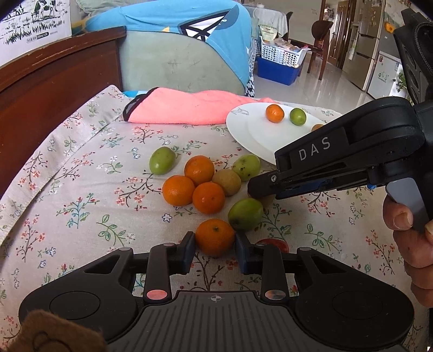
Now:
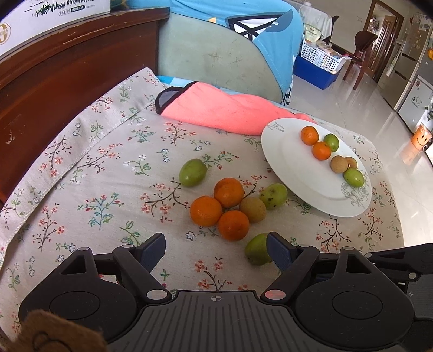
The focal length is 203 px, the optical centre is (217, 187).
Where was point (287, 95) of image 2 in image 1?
[250, 89]
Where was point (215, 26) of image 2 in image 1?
[169, 34]
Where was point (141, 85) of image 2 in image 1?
[108, 101]
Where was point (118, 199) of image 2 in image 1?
[93, 198]
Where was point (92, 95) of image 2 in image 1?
[62, 116]
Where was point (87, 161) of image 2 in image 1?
[63, 173]
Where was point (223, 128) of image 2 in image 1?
[189, 122]
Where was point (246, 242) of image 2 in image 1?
[226, 213]
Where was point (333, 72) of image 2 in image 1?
[296, 65]
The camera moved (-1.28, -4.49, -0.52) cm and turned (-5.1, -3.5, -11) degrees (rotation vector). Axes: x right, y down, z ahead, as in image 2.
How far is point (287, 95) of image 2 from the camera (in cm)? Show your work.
Match in image 1: (250, 89)
Lens distortion: too large to triangulate
Depth ≈ 50.6 cm
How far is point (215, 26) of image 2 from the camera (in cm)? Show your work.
Match in image 1: (169, 34)
Lens distortion: too large to triangulate
Depth ≈ 32.9 cm
